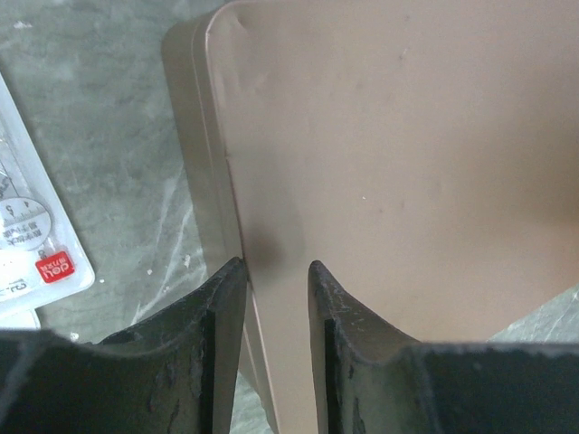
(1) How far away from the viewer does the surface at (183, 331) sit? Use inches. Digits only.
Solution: 3.2
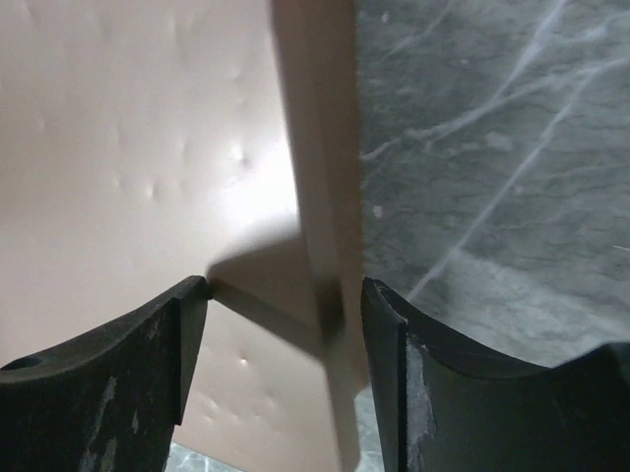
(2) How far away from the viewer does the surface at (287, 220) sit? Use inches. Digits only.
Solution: 4.9
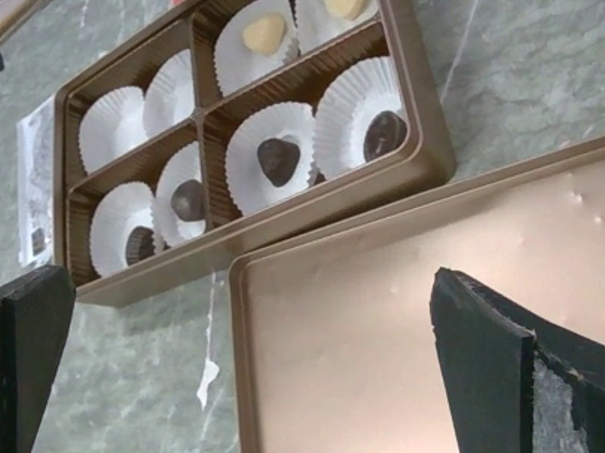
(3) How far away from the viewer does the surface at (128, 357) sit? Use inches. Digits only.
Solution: 20.7
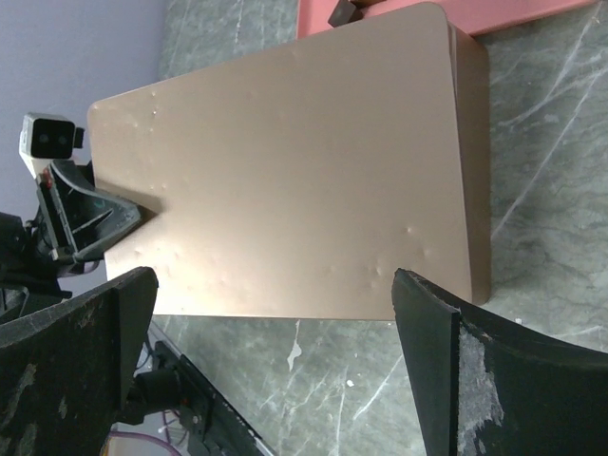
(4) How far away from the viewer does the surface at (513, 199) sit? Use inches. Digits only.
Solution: 11.4
